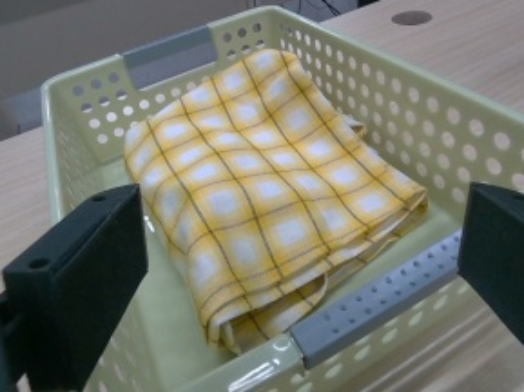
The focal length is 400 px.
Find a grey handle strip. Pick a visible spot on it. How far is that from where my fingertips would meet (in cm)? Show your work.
Where the fingertips would meet: pixel (305, 200), depth ~ 11.4 cm
Grey handle strip: pixel (356, 314), depth ~ 12.1 cm
Ahead = object depth - fingertip depth = 12.1 - 11.4 = 0.7 cm
Right of the fingertips ~ 1.6 cm
Down from the fingertips ~ 3.6 cm
Straight-line distance = sqrt(ahead**2 + right**2 + down**2) = sqrt(0.7**2 + 1.6**2 + 3.6**2) = 4.0 cm
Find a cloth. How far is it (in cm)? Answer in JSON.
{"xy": [278, 202], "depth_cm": 22.7}
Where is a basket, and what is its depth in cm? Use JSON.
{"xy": [454, 140], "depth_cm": 21.8}
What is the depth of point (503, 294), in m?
0.08
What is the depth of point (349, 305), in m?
0.12
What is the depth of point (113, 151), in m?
0.35
